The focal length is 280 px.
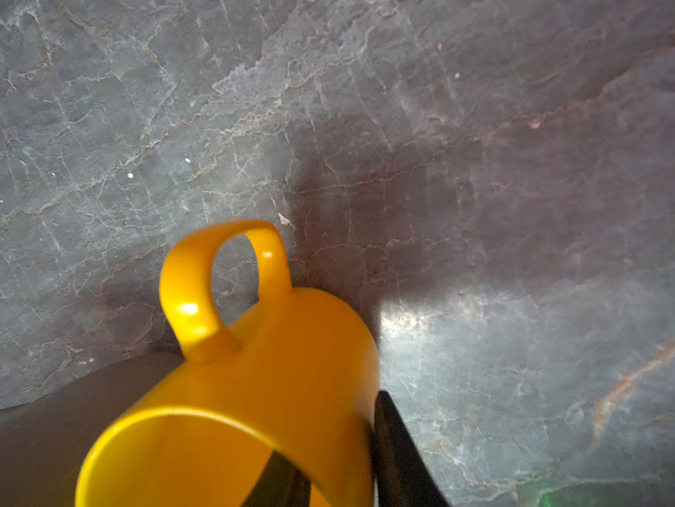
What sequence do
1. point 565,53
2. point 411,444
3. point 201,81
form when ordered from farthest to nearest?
point 201,81, point 565,53, point 411,444

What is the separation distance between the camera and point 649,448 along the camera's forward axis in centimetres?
14.9

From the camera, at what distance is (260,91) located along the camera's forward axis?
0.14m

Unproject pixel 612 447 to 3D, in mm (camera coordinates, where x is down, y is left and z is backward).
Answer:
(96, -147, -152)

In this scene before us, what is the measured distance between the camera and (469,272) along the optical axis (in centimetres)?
14.6

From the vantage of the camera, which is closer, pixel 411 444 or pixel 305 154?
pixel 411 444

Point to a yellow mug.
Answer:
(268,373)

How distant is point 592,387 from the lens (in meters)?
0.15

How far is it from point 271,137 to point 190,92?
0.163 feet

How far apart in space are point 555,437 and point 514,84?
173 mm

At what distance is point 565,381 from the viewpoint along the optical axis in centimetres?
14.9

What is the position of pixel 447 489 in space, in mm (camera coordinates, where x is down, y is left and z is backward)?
(133, -67, -174)

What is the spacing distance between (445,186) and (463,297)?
0.179 ft

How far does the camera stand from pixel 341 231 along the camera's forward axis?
0.501 feet

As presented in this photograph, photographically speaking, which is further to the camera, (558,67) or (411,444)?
(558,67)

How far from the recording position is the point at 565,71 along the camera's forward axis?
0.399 ft

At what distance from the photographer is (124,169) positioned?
0.17 m

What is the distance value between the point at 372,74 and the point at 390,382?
15.4cm
